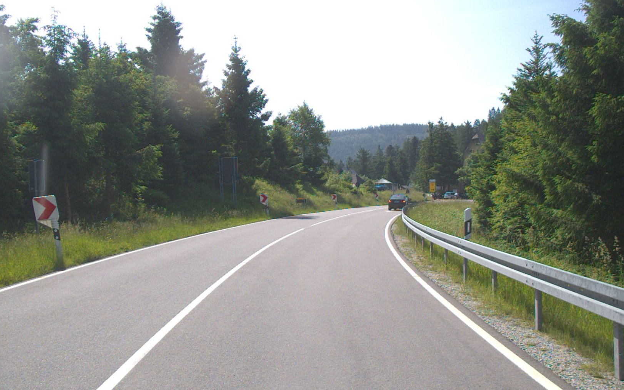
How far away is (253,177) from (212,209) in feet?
38.0

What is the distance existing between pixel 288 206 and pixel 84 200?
18.8 meters

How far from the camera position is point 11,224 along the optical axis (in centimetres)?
2355

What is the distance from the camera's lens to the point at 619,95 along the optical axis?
687 inches

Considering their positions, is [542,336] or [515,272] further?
[515,272]

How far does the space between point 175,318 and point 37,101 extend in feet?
68.0

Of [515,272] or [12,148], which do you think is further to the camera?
[12,148]

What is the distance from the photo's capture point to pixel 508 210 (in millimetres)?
31129

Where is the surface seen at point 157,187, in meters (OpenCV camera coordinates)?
(-8.94, -0.42, 35.83)

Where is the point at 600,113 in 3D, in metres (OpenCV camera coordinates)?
(8.10, -2.19, 17.65)

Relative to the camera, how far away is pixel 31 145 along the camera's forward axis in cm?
2775

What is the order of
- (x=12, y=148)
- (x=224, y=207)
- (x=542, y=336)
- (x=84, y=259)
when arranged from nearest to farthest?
(x=542, y=336), (x=84, y=259), (x=12, y=148), (x=224, y=207)

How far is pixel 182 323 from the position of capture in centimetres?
727

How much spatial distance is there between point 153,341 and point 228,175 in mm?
33794

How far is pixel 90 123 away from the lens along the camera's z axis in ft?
95.3

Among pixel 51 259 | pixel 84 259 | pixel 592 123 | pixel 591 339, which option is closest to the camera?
pixel 591 339

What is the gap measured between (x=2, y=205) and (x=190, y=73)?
26469mm

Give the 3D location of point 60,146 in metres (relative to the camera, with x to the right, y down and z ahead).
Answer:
(-10.29, -1.90, 25.27)

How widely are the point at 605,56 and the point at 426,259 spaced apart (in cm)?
790

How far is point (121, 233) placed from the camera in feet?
61.4

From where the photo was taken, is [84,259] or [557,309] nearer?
[557,309]

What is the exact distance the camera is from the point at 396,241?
70.1 ft

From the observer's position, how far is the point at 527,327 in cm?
777
